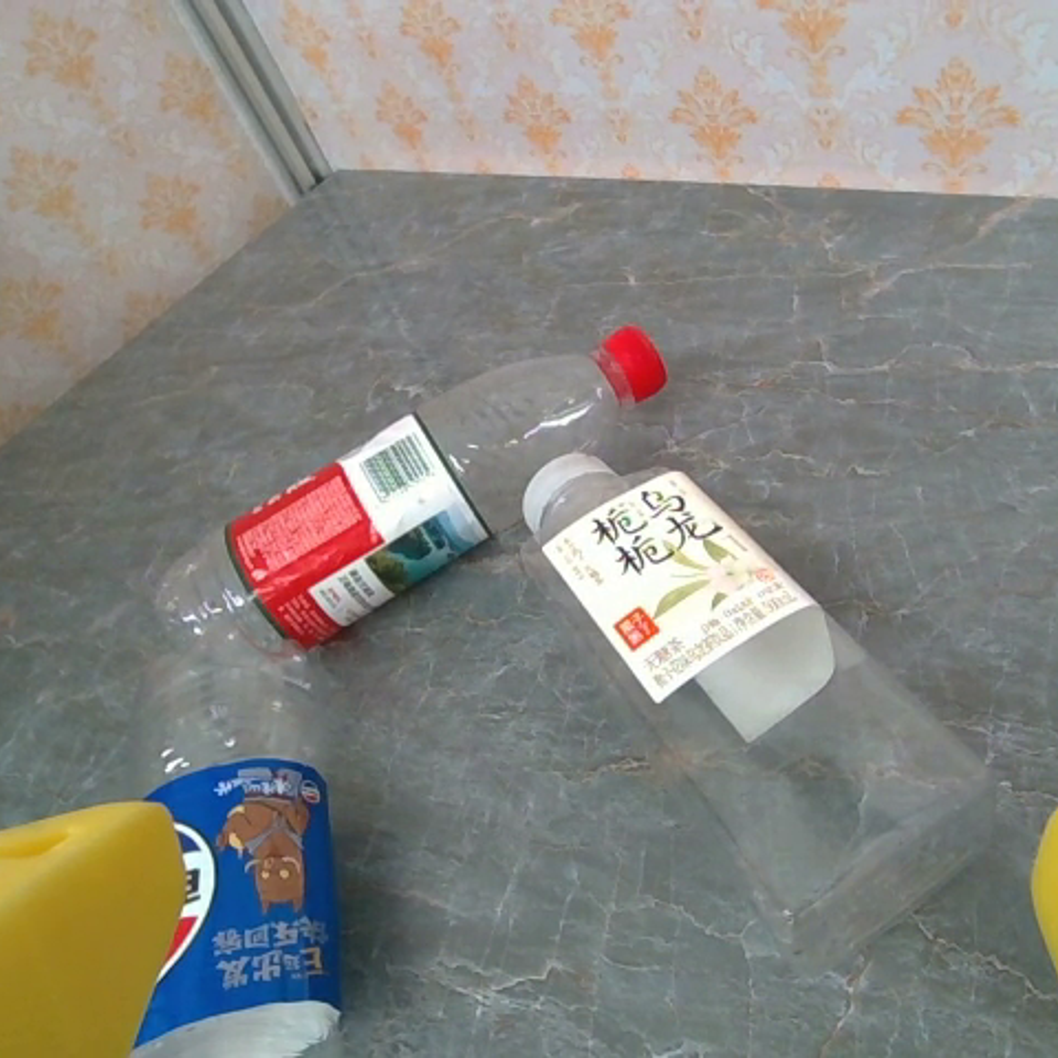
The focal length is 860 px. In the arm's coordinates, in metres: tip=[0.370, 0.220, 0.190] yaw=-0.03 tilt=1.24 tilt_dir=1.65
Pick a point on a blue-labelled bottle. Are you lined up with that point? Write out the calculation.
Blue-labelled bottle: pixel (245, 893)
Where the gripper would land if lowered straight down: below the picture
Offset right in the picture ~ -0.145 m
Offset up in the picture ~ 0.054 m
Picture right, in the arm's axes = (cos(yaw), sin(yaw)) = (cos(-0.03), sin(-0.03)) = (1.000, -0.030)
Picture up, in the arm's axes = (-sin(yaw), cos(yaw)) = (0.030, 1.000)
Move = offset right * picture right + offset up * picture up = -0.145 * (1.000, -0.030) + 0.054 * (0.030, 1.000) = (-0.143, 0.058) m
Target = tip + move = (0.370, 0.220) + (-0.143, 0.058) = (0.227, 0.278) m
Distance to move = sqrt((-0.143)**2 + 0.058**2) = 0.154 m
Lined up (within 0.02 m)? 0.154 >= 0.02, so no
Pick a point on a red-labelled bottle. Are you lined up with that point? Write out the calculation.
Red-labelled bottle: pixel (355, 530)
Where the gripper would land if lowered straight down: below the picture
Offset right in the picture ~ -0.137 m
Offset up in the picture ~ 0.190 m
Picture right, in the arm's axes = (cos(yaw), sin(yaw)) = (cos(-0.03), sin(-0.03)) = (1.000, -0.030)
Picture up, in the arm's axes = (-sin(yaw), cos(yaw)) = (0.030, 1.000)
Move = offset right * picture right + offset up * picture up = -0.137 * (1.000, -0.030) + 0.190 * (0.030, 1.000) = (-0.131, 0.194) m
Target = tip + move = (0.370, 0.220) + (-0.131, 0.194) = (0.239, 0.414) m
Distance to move = sqrt((-0.131)**2 + 0.194**2) = 0.234 m
Lined up (within 0.02 m)? 0.234 >= 0.02, so no
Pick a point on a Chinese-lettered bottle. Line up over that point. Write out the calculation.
Chinese-lettered bottle: pixel (675, 578)
Where the gripper would land if lowered straight down: below the picture
Offset right in the picture ~ -0.013 m
Offset up in the picture ~ 0.137 m
Picture right, in the arm's axes = (cos(yaw), sin(yaw)) = (cos(-0.03), sin(-0.03)) = (1.000, -0.030)
Picture up, in the arm's axes = (-sin(yaw), cos(yaw)) = (0.030, 1.000)
Move = offset right * picture right + offset up * picture up = -0.013 * (1.000, -0.030) + 0.137 * (0.030, 1.000) = (-0.009, 0.137) m
Target = tip + move = (0.370, 0.220) + (-0.009, 0.137) = (0.361, 0.357) m
Distance to move = sqrt((-0.009)**2 + 0.137**2) = 0.137 m
Already lined up (within 0.02 m)? 0.137 >= 0.02, so no
